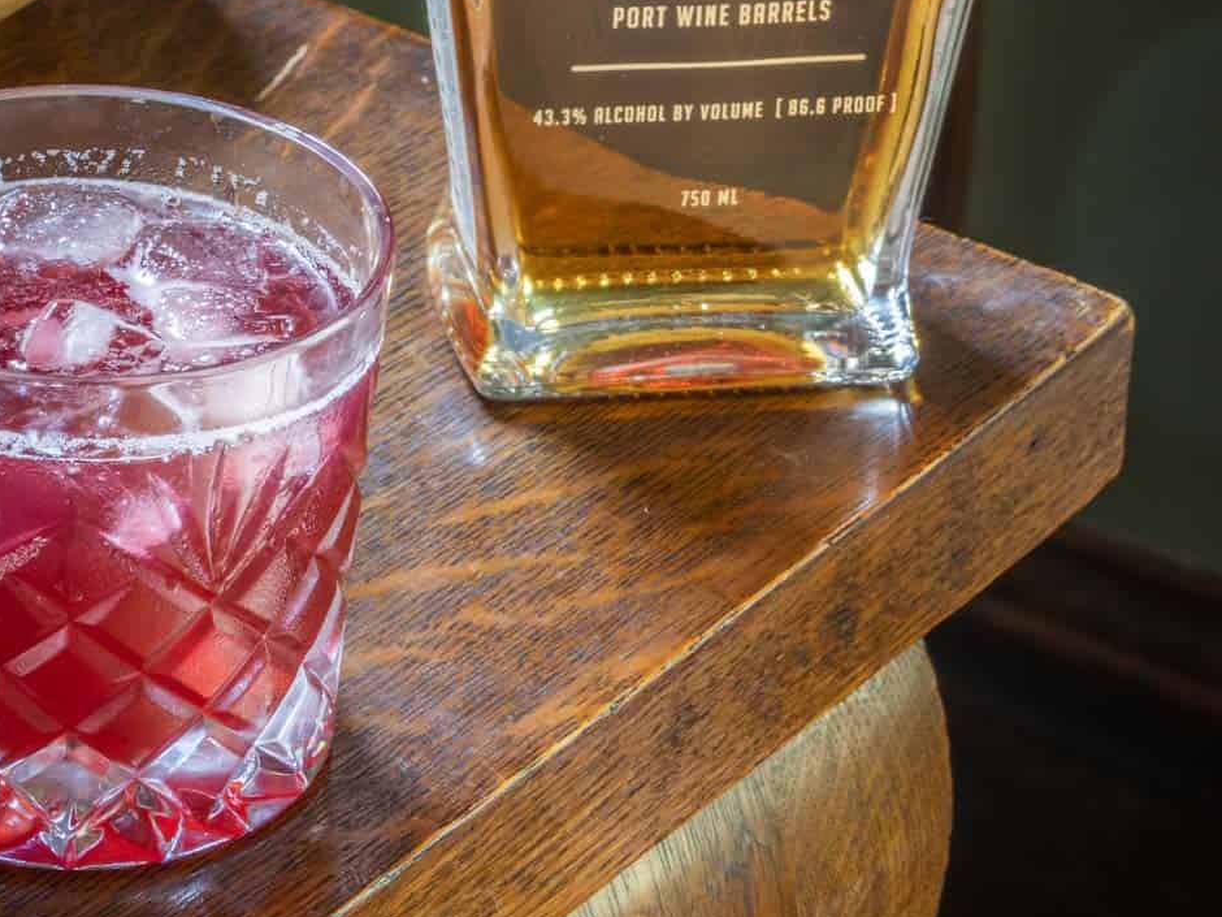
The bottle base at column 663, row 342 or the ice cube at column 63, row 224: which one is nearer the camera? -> the ice cube
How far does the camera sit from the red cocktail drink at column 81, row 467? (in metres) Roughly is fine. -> around 0.49 metres
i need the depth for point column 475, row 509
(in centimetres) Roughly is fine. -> around 60 centimetres
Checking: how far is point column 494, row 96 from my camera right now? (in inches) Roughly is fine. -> around 24 inches
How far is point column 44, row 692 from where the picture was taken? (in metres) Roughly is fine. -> around 0.51 metres
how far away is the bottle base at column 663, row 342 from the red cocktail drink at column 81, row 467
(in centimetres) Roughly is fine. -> around 16 centimetres
